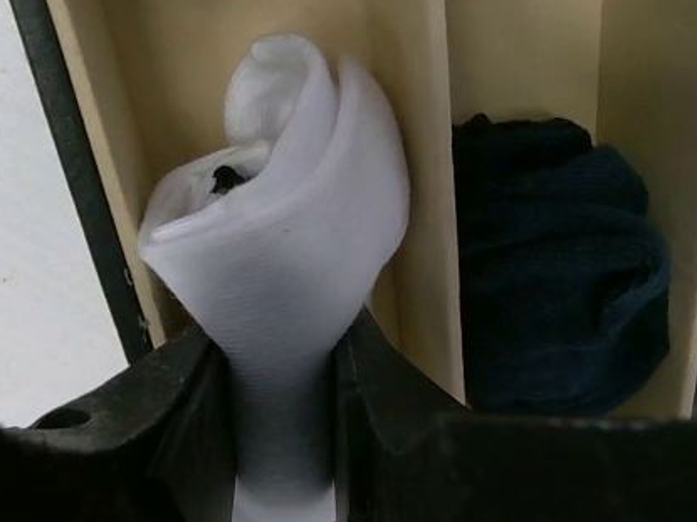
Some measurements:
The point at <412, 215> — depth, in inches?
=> I'd estimate 5.6 in.
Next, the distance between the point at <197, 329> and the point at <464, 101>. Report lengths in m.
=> Close to 0.090 m.
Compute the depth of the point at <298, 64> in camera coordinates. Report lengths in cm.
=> Close to 11.8 cm.
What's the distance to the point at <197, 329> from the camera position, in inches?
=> Estimated at 4.3 in.
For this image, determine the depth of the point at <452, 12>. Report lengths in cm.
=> Roughly 15.0 cm.
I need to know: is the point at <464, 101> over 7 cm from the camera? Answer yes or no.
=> Yes
